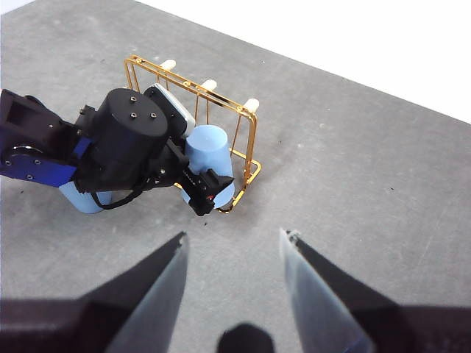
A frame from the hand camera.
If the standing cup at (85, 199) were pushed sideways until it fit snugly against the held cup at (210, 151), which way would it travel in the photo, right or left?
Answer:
Right.
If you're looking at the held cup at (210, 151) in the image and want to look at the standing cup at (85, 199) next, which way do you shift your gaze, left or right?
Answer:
Left.
